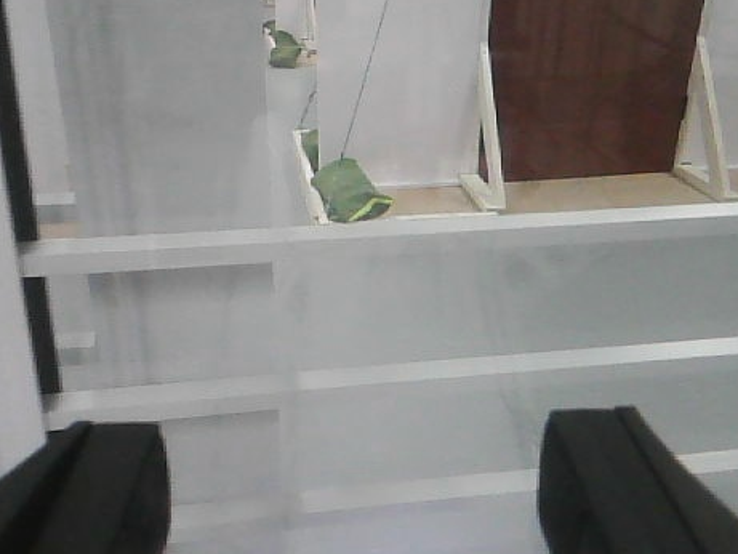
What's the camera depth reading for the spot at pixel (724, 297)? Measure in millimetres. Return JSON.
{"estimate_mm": 354}
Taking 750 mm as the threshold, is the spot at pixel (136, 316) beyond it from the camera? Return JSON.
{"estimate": false}
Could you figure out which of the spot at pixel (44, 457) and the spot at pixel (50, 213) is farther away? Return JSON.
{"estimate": "spot at pixel (50, 213)"}
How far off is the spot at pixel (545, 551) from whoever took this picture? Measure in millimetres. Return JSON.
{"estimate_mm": 439}
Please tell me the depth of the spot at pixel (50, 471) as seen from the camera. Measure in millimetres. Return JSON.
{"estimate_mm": 99}
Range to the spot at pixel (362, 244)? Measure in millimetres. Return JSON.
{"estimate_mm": 358}
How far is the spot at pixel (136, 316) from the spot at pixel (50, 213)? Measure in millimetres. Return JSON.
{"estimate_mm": 53}
